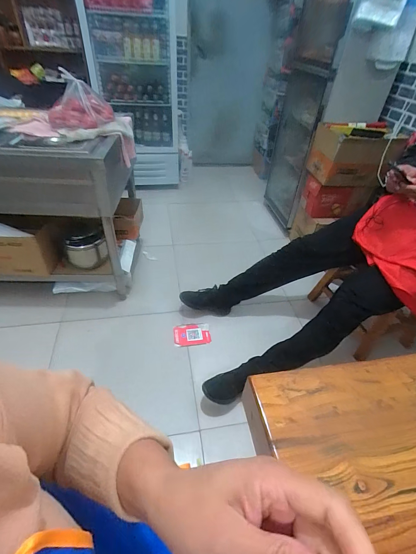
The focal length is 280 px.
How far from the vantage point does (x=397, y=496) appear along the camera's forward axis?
1.074 feet

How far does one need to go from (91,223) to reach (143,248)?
730 mm

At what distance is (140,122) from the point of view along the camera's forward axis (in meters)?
2.38

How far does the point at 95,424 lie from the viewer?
28.0cm

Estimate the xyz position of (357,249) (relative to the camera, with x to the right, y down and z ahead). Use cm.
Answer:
(63.4, -11.6, 121.3)

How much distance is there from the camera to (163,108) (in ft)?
7.37

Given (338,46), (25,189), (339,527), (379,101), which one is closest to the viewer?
(339,527)

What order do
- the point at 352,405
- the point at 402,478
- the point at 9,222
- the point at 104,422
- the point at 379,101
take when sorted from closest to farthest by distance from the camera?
1. the point at 104,422
2. the point at 402,478
3. the point at 352,405
4. the point at 9,222
5. the point at 379,101

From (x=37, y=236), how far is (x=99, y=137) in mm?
531

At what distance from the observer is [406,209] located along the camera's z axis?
111.2cm

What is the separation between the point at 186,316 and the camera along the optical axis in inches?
60.17

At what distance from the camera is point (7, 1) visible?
5.445 ft

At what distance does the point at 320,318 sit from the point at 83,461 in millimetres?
1059

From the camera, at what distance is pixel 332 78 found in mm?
1568

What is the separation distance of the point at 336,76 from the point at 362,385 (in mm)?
1736

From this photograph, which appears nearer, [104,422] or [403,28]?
[104,422]

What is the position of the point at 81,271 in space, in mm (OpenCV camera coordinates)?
(-633, -30, 1429)

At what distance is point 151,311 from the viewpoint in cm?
154.6

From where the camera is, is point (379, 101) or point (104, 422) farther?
point (379, 101)

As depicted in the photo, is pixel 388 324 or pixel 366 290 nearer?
pixel 366 290

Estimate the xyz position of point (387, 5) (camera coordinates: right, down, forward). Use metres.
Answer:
(0.802, -1.214, 1.275)

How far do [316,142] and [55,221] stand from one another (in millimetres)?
1556

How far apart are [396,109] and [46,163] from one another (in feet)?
6.24
